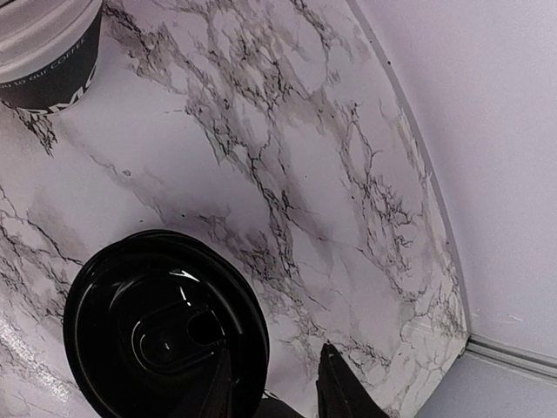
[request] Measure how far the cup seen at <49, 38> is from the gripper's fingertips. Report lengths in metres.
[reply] 0.133
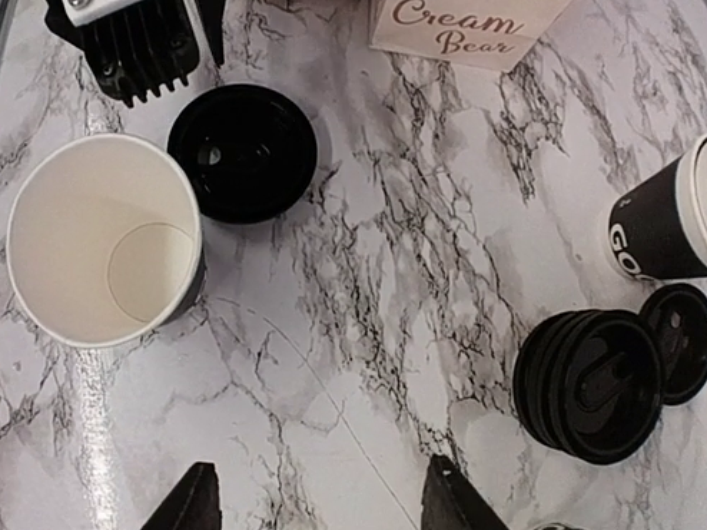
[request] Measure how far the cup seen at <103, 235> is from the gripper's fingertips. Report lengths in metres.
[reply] 0.226
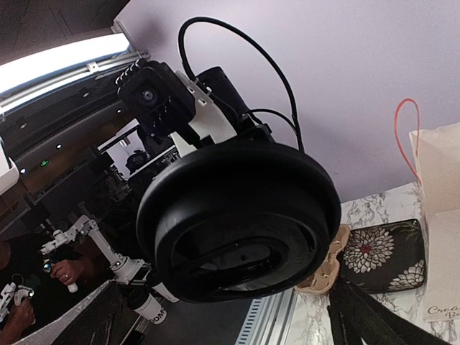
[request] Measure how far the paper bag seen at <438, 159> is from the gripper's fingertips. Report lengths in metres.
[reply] 0.439
